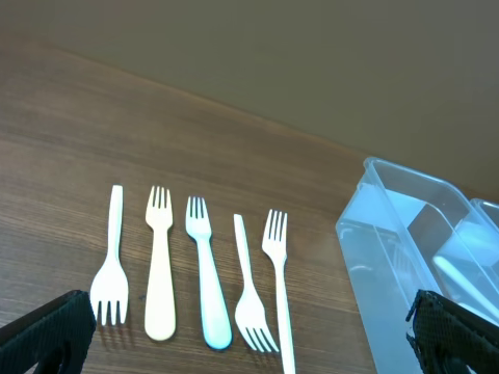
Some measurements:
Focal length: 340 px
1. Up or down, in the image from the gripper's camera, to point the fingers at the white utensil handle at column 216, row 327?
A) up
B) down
B) down
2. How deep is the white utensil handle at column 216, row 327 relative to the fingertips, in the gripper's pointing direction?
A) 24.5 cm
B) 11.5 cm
B) 11.5 cm
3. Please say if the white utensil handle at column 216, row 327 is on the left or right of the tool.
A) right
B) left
B) left
